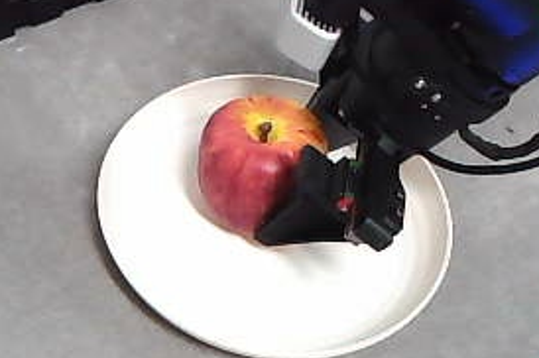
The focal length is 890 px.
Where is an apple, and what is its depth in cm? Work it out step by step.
Position in the image: (256, 138)
Endpoints: (207, 205), (296, 102)
Apparent span = √((296 - 207)² + (205 - 102)²) = 136 px
Physical span ≈ 7.4 cm
Depth = focal length · physical span / apparent span = 890 · 7.4 / 136 = 48.4 cm
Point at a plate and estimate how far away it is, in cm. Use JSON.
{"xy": [296, 301], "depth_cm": 48.4}
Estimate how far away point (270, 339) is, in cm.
46.8
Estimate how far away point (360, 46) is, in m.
0.44
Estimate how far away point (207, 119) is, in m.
0.54
